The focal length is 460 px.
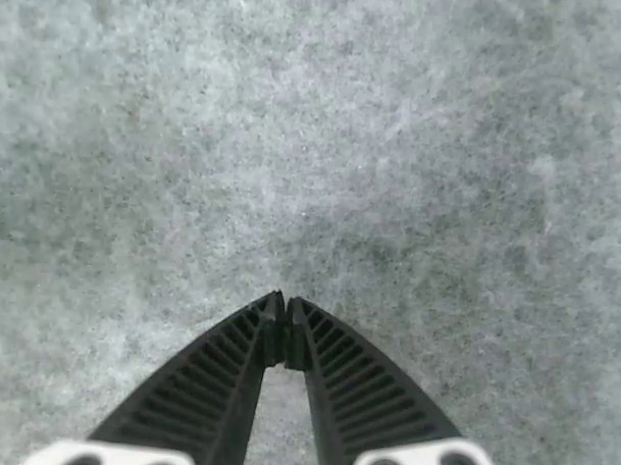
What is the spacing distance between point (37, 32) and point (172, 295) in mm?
97

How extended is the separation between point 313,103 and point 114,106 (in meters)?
0.063

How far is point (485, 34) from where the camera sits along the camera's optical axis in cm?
13.7

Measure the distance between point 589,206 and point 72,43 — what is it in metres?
0.166

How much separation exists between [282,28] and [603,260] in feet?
0.384

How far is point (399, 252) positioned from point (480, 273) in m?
0.024

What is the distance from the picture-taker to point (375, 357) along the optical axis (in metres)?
0.102

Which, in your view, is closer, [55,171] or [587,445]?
[587,445]

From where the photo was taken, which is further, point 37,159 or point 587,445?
point 37,159

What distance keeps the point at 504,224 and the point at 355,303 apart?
49mm

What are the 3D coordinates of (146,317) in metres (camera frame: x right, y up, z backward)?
(-0.050, -0.026, -0.141)

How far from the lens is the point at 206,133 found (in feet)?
0.471

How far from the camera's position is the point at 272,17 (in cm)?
14.4

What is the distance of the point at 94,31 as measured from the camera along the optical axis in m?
0.149

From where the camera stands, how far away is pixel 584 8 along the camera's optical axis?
13.4cm

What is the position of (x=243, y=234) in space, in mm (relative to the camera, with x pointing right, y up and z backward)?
(-20, 0, -140)

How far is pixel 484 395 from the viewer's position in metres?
0.130

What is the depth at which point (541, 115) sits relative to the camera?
0.134 m

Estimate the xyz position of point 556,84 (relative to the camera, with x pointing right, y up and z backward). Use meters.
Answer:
(0.072, 0.043, -0.134)

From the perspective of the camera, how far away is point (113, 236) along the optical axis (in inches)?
5.66
